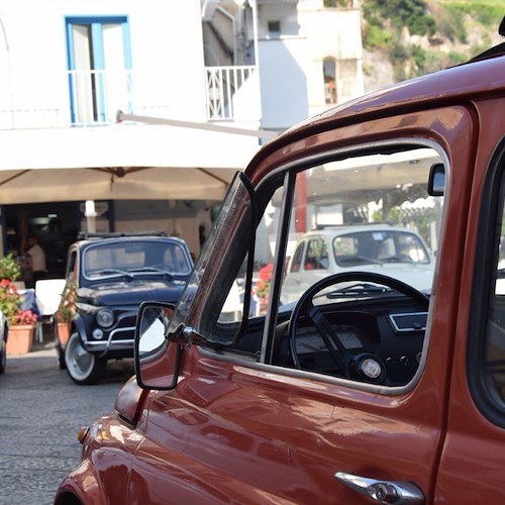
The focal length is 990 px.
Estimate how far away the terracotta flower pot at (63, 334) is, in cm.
1271.1
